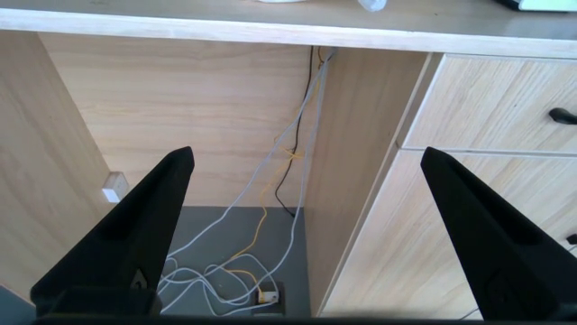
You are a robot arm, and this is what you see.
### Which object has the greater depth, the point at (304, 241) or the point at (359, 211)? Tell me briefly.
My answer is the point at (304, 241).

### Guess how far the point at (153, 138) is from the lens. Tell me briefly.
Depth: 39.7 inches.

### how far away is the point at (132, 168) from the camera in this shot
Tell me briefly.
About 43.6 inches from the camera.

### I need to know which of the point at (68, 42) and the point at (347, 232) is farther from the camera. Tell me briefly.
The point at (68, 42) is farther.

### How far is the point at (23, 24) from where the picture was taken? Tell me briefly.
Approximately 9.5 inches.

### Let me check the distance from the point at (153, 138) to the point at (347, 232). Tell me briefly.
Just about 29.6 inches.

